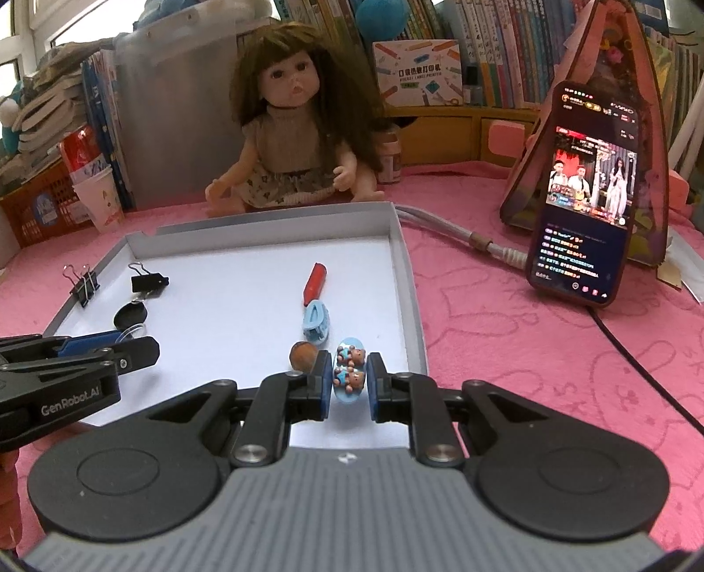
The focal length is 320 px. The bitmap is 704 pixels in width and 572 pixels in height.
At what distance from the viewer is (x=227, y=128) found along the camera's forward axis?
16.55 inches

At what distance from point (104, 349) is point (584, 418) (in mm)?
272

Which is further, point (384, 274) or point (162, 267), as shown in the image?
point (162, 267)

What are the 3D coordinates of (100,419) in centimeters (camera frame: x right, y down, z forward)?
(-17.1, 9.6, 16.4)

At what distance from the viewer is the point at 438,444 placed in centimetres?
5.9

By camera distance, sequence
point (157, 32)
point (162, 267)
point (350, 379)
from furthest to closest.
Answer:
point (157, 32), point (162, 267), point (350, 379)

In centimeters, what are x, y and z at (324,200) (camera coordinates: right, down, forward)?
(-2.8, -9.5, 38.1)

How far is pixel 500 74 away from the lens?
0.365 meters

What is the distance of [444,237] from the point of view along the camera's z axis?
11.80 inches

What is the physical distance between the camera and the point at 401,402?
3.68 inches

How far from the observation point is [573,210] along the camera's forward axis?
19.7 cm

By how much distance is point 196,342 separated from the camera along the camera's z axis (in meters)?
0.223

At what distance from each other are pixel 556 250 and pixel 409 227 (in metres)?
0.149

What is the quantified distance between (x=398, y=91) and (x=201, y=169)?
31.1 centimetres

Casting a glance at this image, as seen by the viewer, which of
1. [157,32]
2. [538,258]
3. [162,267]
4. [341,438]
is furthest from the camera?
[157,32]

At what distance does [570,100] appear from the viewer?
18.2 cm

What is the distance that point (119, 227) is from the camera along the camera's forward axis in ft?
1.431

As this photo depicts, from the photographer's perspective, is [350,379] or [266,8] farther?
[266,8]

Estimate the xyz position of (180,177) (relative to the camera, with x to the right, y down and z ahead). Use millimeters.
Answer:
(-264, -162, 451)

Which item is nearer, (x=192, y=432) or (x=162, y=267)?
(x=192, y=432)

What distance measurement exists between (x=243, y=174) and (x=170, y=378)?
10.79 inches

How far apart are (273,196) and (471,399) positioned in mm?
360

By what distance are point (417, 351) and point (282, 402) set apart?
104mm
